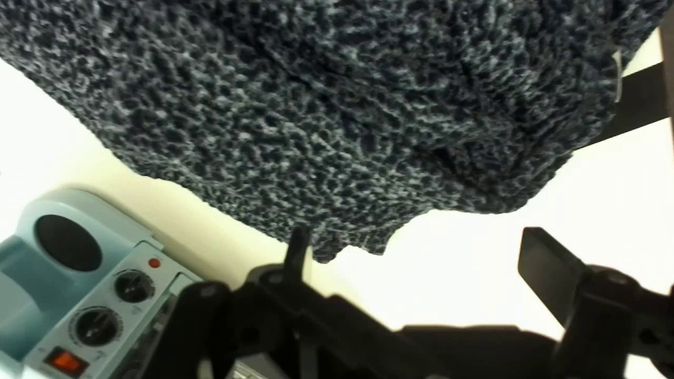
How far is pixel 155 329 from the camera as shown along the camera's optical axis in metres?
0.423

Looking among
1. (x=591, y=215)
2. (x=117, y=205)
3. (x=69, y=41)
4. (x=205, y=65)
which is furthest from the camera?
(x=117, y=205)

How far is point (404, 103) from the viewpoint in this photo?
0.260 m

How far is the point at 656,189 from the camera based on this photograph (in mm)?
360

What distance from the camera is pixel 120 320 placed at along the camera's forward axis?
1.271 feet

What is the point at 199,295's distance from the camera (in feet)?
0.343

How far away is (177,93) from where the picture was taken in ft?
0.819

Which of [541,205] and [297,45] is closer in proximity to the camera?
[297,45]

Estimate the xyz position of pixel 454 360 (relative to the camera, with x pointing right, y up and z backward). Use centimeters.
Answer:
(2.6, -3.8, -8.5)

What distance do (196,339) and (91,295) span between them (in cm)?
36.8

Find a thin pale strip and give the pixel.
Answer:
[618,76]

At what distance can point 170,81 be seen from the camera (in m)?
0.247

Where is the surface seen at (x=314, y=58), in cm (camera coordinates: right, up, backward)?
(-1.6, 9.0, -26.4)

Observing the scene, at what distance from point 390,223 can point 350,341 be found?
0.248 metres

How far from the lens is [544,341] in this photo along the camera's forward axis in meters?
0.090

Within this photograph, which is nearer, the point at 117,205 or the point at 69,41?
the point at 69,41

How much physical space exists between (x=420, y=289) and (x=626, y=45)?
1.004 ft

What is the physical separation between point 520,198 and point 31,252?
0.540 metres
